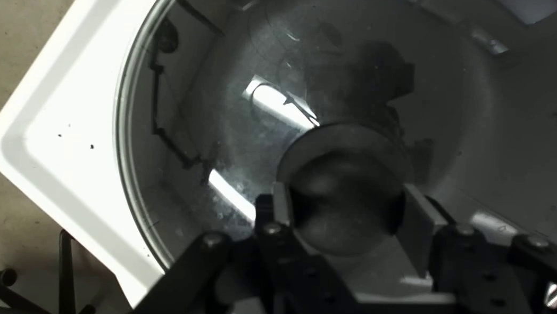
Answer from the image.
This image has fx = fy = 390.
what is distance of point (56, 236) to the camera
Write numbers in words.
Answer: one hundred twenty-seven centimetres
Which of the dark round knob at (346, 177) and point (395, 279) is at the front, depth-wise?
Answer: the dark round knob at (346, 177)
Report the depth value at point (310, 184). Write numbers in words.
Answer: sixteen centimetres
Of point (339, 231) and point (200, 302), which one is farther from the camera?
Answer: point (339, 231)
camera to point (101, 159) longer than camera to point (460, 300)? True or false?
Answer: true
